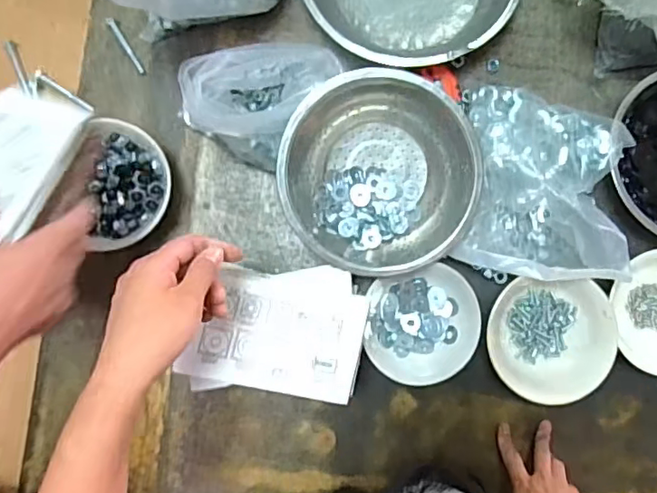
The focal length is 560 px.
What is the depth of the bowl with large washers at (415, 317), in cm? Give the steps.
Edge pixels: (430, 265), (430, 386)
Actual size ≈ 13.8 cm
Size in the image = 386 − 265 = 121 px
Depth = focal length × actual size / size in the image = 560 × 13.8 / 121 = 63.9 cm
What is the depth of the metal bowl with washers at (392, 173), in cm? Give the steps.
Edge pixels: (379, 67), (379, 278)
Actual size ≈ 22.7 cm
Size in the image = 278 − 67 = 211 px
Depth = focal length × actual size / size in the image = 560 × 22.7 / 211 = 60.2 cm
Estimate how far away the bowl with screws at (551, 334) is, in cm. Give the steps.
Edge pixels: (485, 341), (617, 341)
Actual size ≈ 15.2 cm
Size in the image = 617 − 485 = 132 px
Depth = focal length × actual size / size in the image = 560 × 15.2 / 132 = 64.5 cm
